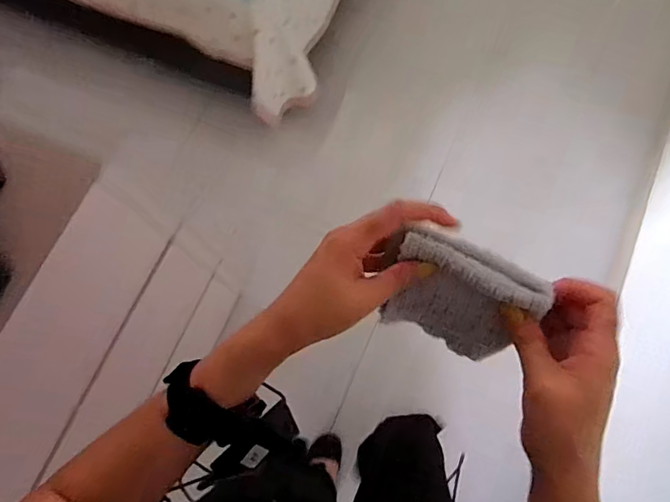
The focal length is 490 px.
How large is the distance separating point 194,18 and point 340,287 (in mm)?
1181

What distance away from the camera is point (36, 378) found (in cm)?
73.6

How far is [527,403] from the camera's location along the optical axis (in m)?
0.325

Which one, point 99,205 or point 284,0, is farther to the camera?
point 284,0

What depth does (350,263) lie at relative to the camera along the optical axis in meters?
0.324

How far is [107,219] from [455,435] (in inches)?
33.31

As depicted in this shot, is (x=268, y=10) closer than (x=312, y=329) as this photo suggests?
No

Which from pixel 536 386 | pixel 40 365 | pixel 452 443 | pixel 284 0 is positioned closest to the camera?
pixel 536 386

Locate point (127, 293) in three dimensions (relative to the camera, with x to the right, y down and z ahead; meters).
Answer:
(-0.360, 0.074, 0.840)

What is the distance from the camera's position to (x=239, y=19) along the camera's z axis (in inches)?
45.52

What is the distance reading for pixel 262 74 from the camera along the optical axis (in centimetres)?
128.3

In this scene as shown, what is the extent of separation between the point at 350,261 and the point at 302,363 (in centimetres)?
111.1

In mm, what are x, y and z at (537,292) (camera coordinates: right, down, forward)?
(134, 28, 320)

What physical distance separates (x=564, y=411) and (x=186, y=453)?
27.7 centimetres

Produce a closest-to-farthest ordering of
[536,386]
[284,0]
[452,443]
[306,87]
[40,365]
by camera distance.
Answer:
[536,386] < [40,365] < [452,443] < [284,0] < [306,87]

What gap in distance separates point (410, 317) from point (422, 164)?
2112 mm

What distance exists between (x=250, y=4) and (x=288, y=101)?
340 millimetres

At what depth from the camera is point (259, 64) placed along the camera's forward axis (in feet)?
4.101

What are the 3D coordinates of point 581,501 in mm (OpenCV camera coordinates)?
(154, 157, 303)

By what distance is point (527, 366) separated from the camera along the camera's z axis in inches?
12.70

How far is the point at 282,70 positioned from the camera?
132.9cm

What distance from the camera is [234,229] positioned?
1889mm

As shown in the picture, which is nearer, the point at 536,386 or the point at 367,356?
the point at 536,386
